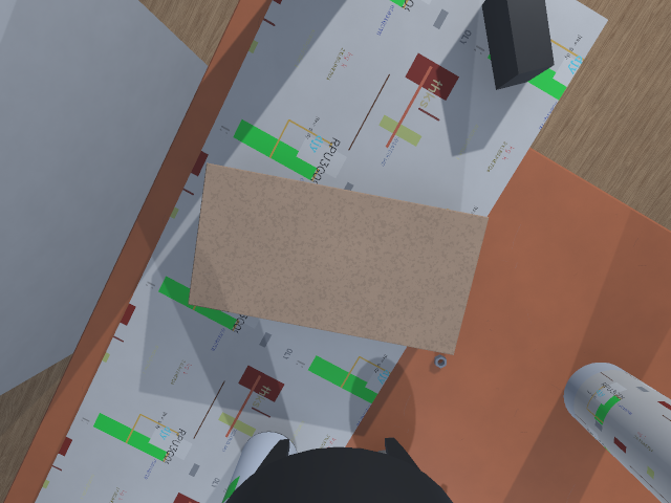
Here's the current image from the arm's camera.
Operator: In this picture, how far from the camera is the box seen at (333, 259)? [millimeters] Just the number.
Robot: 256
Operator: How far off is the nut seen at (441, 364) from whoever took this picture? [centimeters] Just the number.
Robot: 33.1
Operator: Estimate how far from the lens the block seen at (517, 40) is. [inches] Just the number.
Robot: 10.0
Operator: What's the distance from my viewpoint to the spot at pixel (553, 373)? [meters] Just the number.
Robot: 0.333
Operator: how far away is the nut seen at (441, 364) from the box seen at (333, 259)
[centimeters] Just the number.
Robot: 15.7
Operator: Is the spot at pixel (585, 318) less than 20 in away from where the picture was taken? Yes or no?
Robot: Yes
